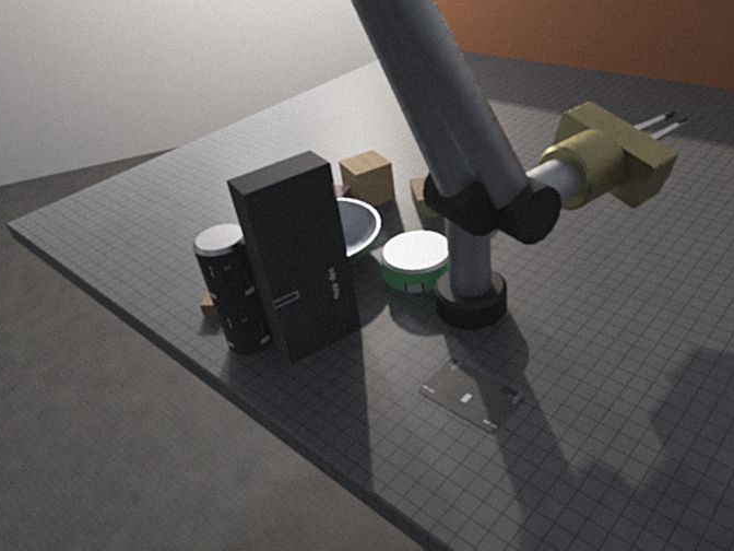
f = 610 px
(1) closer one? the can at (x=414, y=261) / the cube at (x=368, y=177)
Solution: The can
(2) What's the z-distance of the card at (x=472, y=395) from the camera (mm)?
Solution: 562 millimeters
(3) What's the depth to pixel (x=426, y=34) (mm)?
Solution: 442 millimeters
(4) What's the depth to pixel (x=144, y=497) (mm)?
Solution: 1385 millimeters
